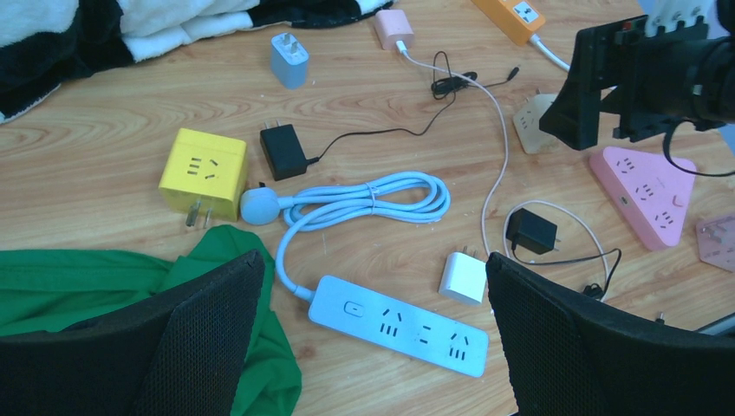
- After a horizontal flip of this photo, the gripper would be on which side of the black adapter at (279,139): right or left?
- Left
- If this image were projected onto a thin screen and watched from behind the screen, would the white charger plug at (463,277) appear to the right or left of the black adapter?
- Left
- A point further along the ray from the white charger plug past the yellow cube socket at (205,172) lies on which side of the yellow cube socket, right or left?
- Left
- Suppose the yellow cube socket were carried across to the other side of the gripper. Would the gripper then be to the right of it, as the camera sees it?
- No
